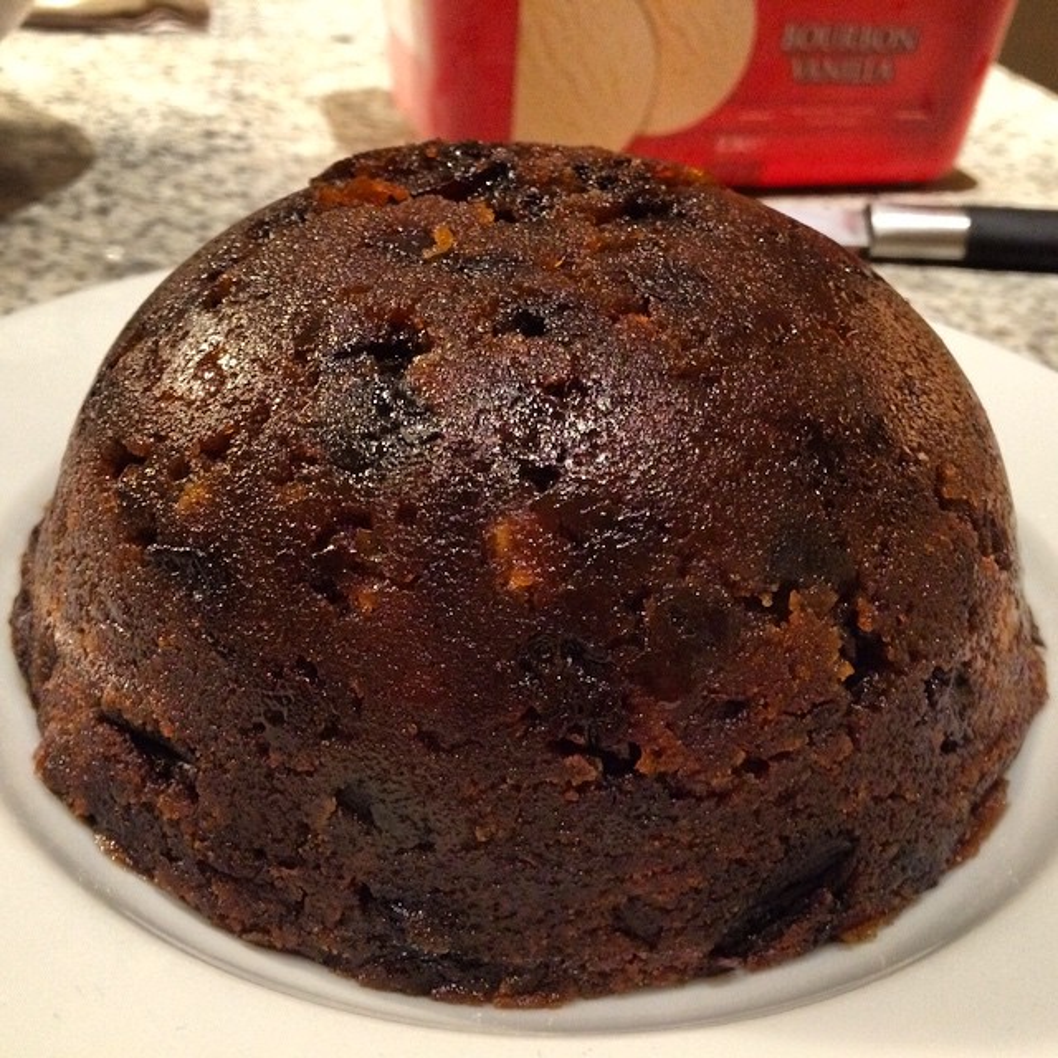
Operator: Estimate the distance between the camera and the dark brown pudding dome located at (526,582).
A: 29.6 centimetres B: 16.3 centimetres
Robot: A
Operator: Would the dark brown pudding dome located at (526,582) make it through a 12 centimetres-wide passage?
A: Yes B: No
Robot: B
